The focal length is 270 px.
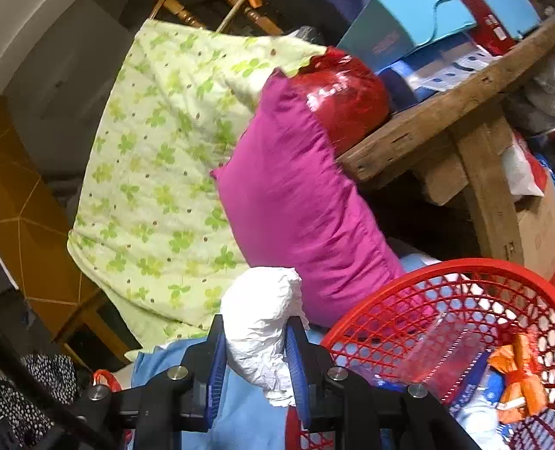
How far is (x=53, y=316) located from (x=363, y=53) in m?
1.628

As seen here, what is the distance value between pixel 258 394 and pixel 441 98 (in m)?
0.556

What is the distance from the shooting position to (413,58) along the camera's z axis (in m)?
0.338

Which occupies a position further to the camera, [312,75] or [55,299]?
[55,299]

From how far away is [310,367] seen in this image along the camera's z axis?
0.257 feet

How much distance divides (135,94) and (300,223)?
46.78 inches

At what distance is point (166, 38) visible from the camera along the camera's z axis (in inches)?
35.87

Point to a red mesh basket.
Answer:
[416,314]

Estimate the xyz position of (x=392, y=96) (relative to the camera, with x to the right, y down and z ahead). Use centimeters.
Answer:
(20.2, -22.7, 39.9)

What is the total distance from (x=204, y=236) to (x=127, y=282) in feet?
1.402

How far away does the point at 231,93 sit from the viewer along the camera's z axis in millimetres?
631

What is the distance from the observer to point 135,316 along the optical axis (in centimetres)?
113.0

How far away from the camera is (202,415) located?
59mm

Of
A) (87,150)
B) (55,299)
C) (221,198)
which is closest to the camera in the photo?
(221,198)

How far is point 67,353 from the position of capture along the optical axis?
3.177 feet

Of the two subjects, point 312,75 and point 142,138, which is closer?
point 312,75

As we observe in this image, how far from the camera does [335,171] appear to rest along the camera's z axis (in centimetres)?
27.1

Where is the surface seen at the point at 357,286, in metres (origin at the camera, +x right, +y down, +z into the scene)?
(0.094, 0.070, 0.298)
